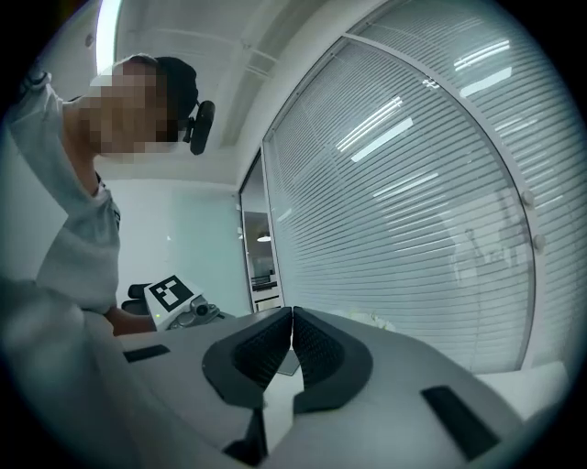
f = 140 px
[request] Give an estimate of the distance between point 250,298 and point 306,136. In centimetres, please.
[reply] 173.4 cm.
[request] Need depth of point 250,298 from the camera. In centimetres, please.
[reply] 159.2 cm.
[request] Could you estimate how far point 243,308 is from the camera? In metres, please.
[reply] 1.513 m.
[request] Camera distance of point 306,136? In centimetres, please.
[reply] 68.8 cm.
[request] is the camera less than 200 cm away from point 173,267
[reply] Yes.
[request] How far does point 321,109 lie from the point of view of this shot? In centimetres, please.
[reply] 58.3 cm.
